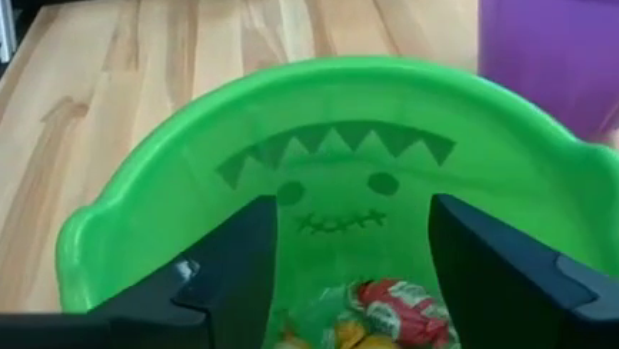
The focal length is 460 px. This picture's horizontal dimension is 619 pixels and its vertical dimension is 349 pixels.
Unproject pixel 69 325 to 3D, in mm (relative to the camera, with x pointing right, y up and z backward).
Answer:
(-18, -11, -36)

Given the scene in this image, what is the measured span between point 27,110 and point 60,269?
0.335 meters

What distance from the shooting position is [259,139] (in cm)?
20.1

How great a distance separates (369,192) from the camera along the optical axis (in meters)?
0.231

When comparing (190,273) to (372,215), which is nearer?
(190,273)

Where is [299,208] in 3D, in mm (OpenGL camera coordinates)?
(-5, -16, -233)

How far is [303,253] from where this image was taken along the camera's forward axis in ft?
0.817

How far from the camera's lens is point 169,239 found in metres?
0.176

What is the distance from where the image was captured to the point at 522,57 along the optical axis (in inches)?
11.14

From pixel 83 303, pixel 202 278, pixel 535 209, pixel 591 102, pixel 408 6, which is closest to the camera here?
pixel 202 278

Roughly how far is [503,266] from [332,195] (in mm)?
159

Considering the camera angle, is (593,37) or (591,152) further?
(593,37)

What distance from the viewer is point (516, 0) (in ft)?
0.836

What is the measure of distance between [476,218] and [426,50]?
0.348m

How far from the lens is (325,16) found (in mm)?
464

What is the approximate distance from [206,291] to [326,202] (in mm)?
171

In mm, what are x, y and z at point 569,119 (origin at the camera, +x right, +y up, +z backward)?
(173, 37, -302)

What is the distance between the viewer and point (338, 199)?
0.768ft

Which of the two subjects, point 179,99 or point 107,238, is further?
point 179,99

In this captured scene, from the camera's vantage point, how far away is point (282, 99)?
19.5 centimetres

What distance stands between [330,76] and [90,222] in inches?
4.15

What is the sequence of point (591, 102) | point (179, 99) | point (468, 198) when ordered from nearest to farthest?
point (468, 198), point (591, 102), point (179, 99)

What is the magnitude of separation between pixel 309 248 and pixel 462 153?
0.096m
